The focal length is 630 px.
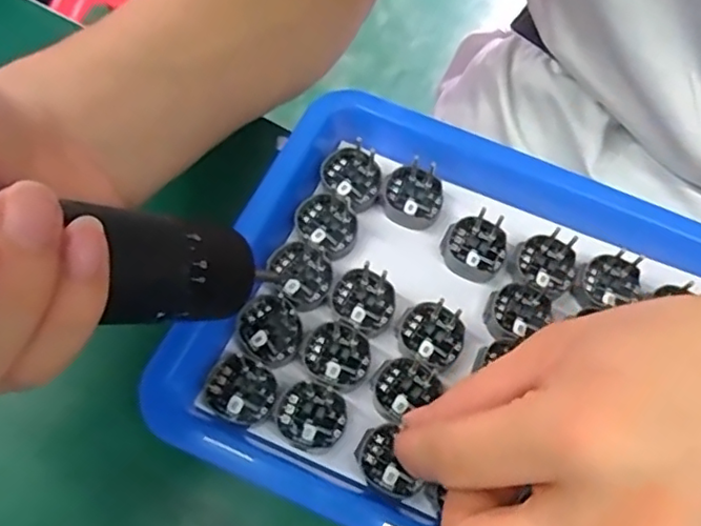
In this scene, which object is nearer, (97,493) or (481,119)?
(97,493)

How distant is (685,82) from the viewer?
28.1cm

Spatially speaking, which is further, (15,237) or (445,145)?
(445,145)

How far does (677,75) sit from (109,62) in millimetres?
243

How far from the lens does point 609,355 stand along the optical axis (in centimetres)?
16.8

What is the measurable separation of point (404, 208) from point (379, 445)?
105 millimetres

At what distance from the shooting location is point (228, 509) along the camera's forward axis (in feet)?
0.805

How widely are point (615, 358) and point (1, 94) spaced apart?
0.189m

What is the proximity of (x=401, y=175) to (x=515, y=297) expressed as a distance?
0.076 m

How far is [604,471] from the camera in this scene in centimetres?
14.9

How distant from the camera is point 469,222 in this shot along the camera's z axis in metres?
0.278

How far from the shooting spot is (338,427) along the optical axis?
24.5 cm

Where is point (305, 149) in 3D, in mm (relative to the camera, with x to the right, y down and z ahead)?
(-20, -51, 283)

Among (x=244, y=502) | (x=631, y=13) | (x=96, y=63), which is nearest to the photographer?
(x=96, y=63)

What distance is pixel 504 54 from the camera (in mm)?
403

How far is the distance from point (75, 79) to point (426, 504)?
19.7 cm

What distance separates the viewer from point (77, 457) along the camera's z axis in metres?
0.239

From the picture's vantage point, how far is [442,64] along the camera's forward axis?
4.296ft

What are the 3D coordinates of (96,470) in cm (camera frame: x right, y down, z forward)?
(-9.4, 7.7, 24.1)

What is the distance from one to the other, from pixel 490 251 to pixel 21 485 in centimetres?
20.4

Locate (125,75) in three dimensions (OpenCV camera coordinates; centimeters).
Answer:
(-8.0, -6.7, 23.0)

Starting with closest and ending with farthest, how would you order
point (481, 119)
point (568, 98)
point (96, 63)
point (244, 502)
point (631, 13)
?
point (96, 63), point (244, 502), point (631, 13), point (568, 98), point (481, 119)

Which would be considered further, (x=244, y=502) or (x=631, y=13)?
(x=631, y=13)
